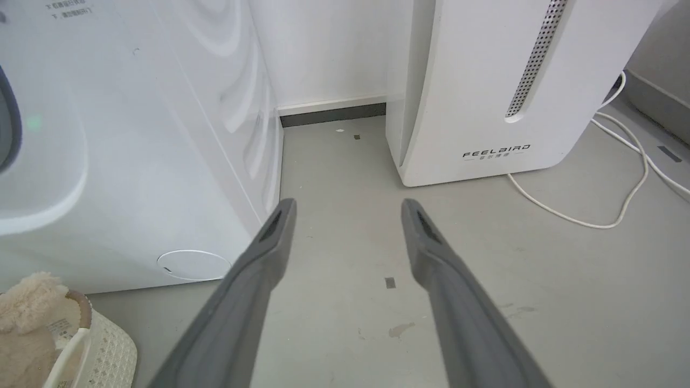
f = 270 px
How far away from the viewer does the white FEELBIRD appliance near <485, 81> sit?
Options: 64.1 in | 8.3 in | 16.4 in | 32.4 in
-> 16.4 in
Which of these is closer to the viewer: the spot at pixel <289, 311> or the spot at pixel <267, 153>?
Options: the spot at pixel <267, 153> | the spot at pixel <289, 311>
-> the spot at pixel <289, 311>
What distance is the spot at pixel <94, 15> from the camera at?
Options: 17.0 in | 10.9 in | 4.5 in | 7.0 in
-> 7.0 in
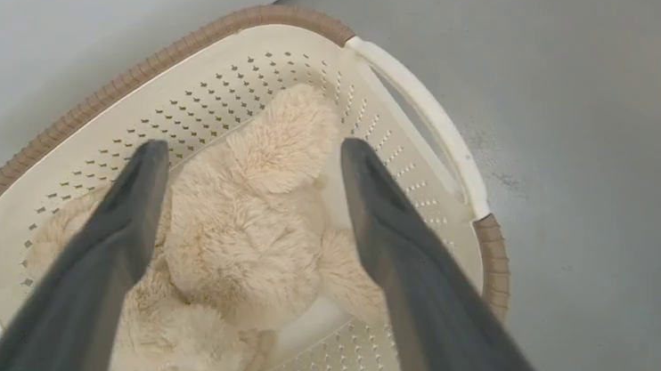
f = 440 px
How far away from the viewer does the spot at pixel <275, 23> sit?
Options: 5.4 in | 3.0 in | 9.7 in
-> 9.7 in
Which of these is closer to the viewer: the spot at pixel <464, 133> or the spot at pixel <350, 367>?
Options: the spot at pixel <464, 133> | the spot at pixel <350, 367>
-> the spot at pixel <350, 367>
What distance is the plush toy near <234, 243> from the camera at?
Options: 11.1 in | 18.4 in
-> 11.1 in
